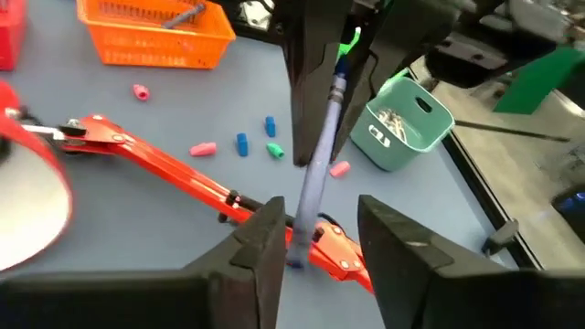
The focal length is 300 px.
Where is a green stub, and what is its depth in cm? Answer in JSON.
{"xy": [275, 150], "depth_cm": 33.2}
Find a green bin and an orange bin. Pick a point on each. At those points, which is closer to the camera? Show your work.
Green bin: pixel (403, 97), depth ≈ 47.3 cm
Orange bin: pixel (132, 40), depth ≈ 30.7 cm
Compare the depths: 30.7 < 47.3
Answer: orange bin
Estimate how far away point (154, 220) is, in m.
0.245
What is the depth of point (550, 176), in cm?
246.8
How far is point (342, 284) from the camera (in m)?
0.276
